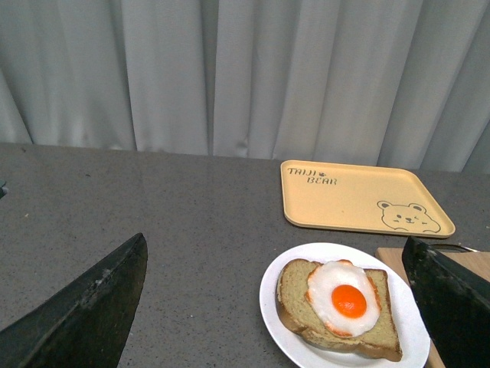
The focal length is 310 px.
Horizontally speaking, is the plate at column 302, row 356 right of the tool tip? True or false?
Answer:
True.
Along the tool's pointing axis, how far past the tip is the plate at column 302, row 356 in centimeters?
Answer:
About 11.3 centimetres.
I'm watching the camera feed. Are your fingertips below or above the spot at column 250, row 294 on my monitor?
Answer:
Above.
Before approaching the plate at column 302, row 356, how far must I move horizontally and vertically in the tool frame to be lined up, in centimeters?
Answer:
5.2 centimetres right, 25.3 centimetres down.
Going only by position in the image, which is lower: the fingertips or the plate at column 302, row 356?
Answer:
The plate at column 302, row 356.
